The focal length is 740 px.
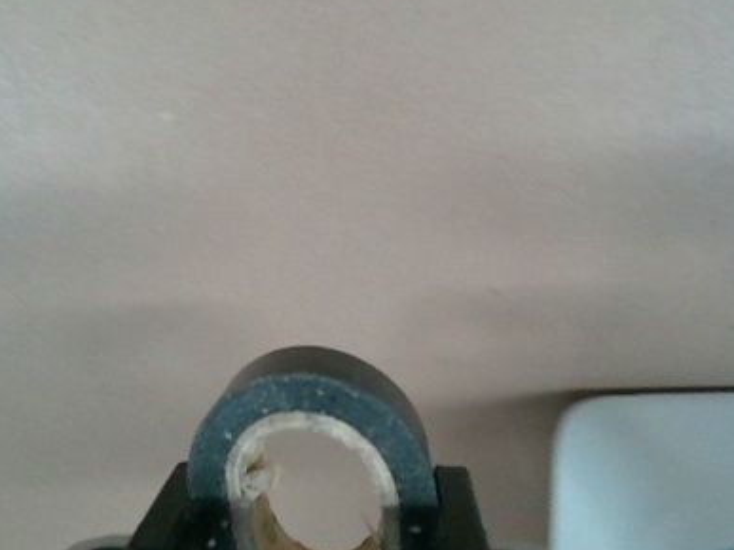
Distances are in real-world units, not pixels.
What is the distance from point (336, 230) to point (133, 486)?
0.403 ft

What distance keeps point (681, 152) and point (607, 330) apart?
6.8 centimetres

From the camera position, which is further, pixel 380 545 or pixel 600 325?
pixel 600 325

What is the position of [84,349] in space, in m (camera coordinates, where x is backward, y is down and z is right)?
(-0.267, 0.027, -0.102)

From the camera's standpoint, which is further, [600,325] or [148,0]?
[600,325]

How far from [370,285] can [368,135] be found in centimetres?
5.3

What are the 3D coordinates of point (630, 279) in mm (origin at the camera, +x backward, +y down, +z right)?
(-262, 2, 94)

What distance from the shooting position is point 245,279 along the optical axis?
0.262 meters

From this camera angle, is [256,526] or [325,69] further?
[325,69]

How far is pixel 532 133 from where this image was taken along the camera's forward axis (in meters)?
0.252

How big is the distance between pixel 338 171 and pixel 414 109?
3.4cm

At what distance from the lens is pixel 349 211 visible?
0.258 metres

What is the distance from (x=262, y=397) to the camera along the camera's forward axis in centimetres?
14.1

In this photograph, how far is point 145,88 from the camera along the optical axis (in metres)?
0.250

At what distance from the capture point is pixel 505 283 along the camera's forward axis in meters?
0.262

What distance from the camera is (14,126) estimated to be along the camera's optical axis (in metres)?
0.252

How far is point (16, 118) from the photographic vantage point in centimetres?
25.2
